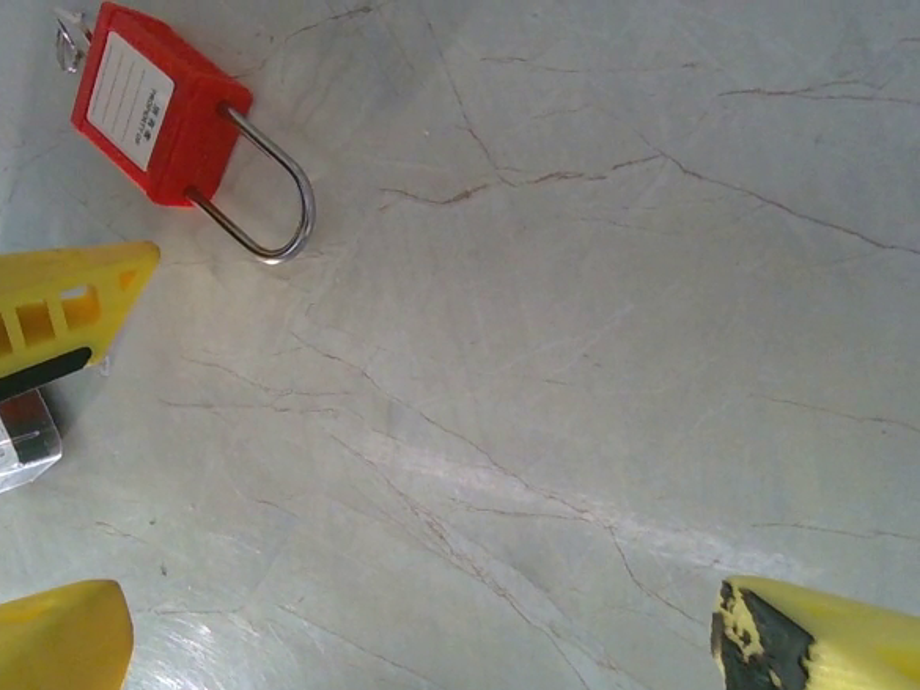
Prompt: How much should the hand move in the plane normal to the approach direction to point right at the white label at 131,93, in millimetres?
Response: 80 mm left / 69 mm up

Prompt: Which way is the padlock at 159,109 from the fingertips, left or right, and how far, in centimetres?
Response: 7.1 cm left

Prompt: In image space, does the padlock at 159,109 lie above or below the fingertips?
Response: above

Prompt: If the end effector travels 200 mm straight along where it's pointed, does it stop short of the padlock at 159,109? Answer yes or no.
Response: no

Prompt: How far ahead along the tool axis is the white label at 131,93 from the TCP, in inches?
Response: 4.8 in

